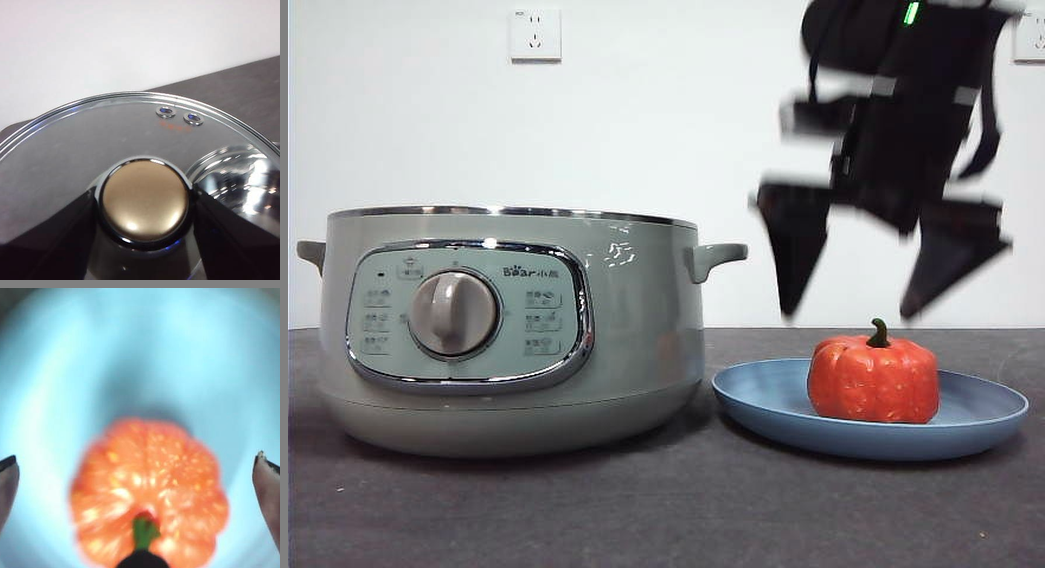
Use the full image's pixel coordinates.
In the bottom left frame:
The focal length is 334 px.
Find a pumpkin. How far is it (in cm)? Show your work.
Pixel: (150, 497)
Endpoints: (70, 490), (228, 505)
Apparent span = √((228 - 70)² + (505 - 490)²) = 159 px
Real span ≈ 7.1 cm
Distance = focal length × real span / apparent span = 334 × 7.1 / 159 = 14.9 cm
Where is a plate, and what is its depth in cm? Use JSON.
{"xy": [147, 333], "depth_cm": 20.0}
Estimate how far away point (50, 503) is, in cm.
20.0
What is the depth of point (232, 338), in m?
0.19
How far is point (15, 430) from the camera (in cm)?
19.9
